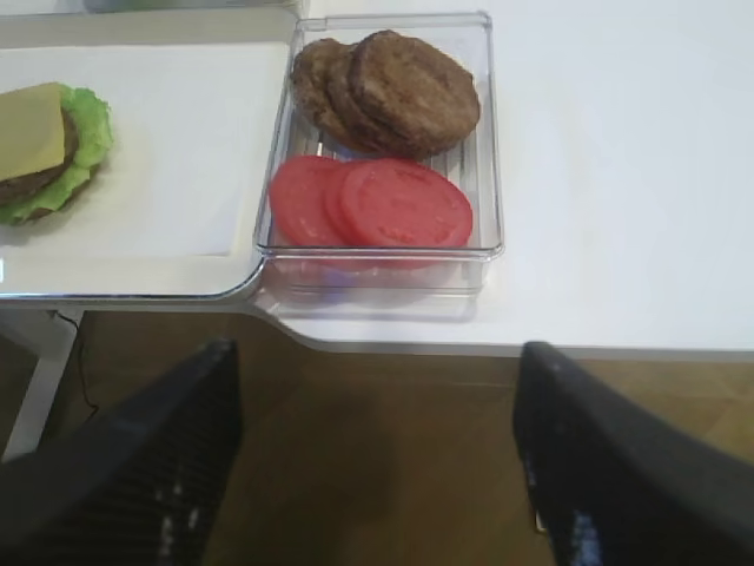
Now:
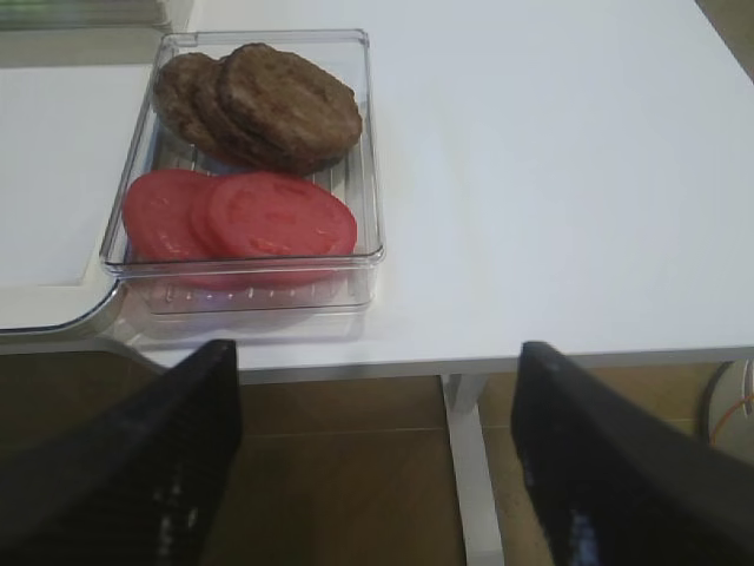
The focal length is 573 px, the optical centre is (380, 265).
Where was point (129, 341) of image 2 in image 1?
[269, 308]
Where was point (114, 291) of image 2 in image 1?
[260, 268]
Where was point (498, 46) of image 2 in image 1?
[623, 21]
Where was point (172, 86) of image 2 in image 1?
[307, 75]
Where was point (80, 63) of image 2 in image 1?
[218, 41]
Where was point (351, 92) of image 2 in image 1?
[471, 77]
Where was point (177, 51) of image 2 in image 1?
[309, 37]
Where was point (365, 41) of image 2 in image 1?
[488, 25]
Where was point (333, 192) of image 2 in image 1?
[449, 176]
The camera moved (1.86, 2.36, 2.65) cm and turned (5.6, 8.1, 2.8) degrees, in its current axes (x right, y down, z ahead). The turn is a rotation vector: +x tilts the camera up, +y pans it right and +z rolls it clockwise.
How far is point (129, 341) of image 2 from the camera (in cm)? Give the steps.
In image 1: (269, 308)
Lens distortion: small
With the camera's turn undone = (269, 308) rotated by (-5.6, -8.1, -2.8) degrees = (184, 376)
Shift in x = 184 - 129 = 55 px
Pixels from centre = 184 - 380 = -196 px
Depth = (focal length * move right - pixels from centre * move ahead) / shift = (573 * 1.86 - (-196) * 2.65) / 55 = (1065.78 - (-519.4)) / 55 = 1585.18 / 55 = 28.8 cm
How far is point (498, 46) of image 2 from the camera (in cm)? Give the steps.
In image 1: (623, 21)
Lens distortion: small
With the camera's turn undone = (623, 21) rotated by (-5.6, -8.1, -2.8) degrees = (516, 85)
Shift in y = 85 - 46 = 39 px
Pixels from centre = 85 - 265 = -180 px
Depth = (focal length * move down - pixels from centre * move ahead) / shift = (573 * 2.36 - (-180) * 2.65) / 39 = (1352.28 - (-477)) / 39 = 1829.28 / 39 = 46.9 cm
